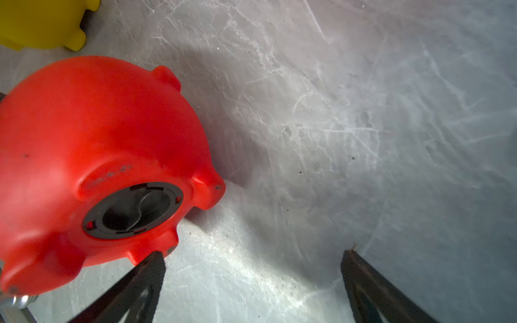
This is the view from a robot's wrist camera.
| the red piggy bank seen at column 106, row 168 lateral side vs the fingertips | Left |
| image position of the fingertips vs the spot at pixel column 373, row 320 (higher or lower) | Higher |
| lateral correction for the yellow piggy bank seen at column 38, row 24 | Left |
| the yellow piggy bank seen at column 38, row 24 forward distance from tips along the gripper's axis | 16.1 centimetres |
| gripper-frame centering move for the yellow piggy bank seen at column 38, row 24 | 22.5 centimetres left and 12.0 centimetres up |
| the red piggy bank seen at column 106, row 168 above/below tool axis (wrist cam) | 5.3 centimetres up |
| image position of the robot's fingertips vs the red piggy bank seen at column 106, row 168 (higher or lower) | Lower |
